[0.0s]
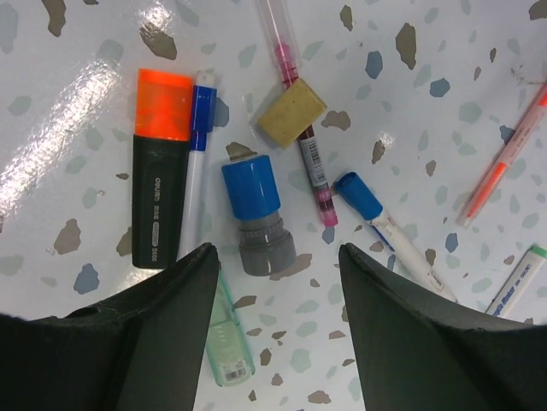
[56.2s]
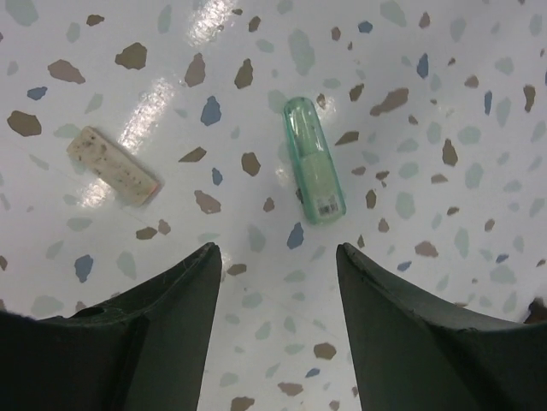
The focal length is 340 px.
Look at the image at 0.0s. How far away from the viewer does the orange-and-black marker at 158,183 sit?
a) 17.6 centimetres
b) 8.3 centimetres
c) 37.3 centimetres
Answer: a
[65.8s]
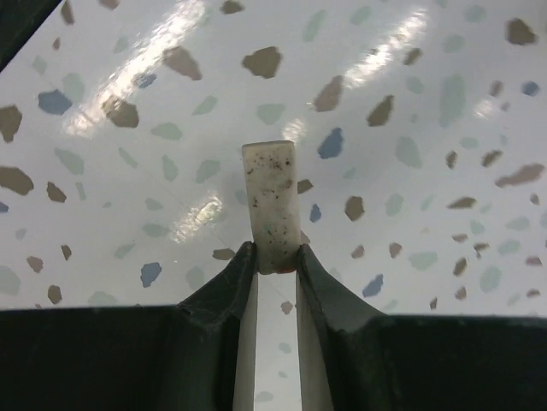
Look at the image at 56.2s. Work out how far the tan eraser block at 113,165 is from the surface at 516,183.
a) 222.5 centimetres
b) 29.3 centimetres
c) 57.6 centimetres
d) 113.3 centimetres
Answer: b
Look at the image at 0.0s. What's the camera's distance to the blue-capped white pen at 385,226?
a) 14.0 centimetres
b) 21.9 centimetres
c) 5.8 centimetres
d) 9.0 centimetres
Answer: b
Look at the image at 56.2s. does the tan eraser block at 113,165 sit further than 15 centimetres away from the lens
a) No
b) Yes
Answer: b
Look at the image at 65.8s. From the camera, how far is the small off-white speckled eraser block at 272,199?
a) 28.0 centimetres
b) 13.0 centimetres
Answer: b
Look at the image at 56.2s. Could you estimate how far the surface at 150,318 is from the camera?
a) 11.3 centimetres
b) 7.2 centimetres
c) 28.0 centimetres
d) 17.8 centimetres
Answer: b
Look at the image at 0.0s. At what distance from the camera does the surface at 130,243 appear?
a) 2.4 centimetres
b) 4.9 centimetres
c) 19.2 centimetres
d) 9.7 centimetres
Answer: c
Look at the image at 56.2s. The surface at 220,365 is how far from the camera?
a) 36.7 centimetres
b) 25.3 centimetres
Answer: b
